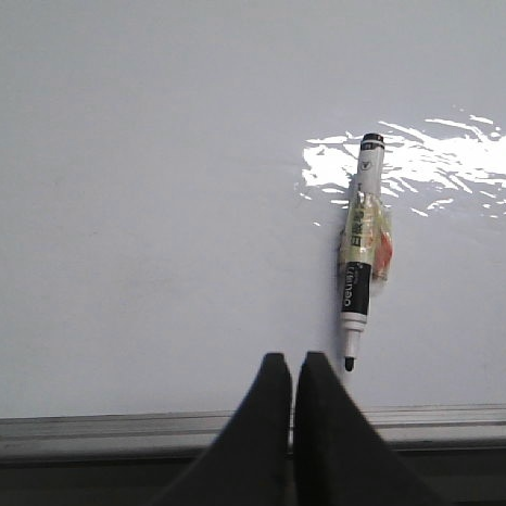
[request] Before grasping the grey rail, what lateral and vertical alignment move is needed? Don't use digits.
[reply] right: eleven centimetres; down: thirteen centimetres
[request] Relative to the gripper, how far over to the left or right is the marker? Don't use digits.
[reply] right: four centimetres
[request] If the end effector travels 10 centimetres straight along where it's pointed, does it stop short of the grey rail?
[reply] yes
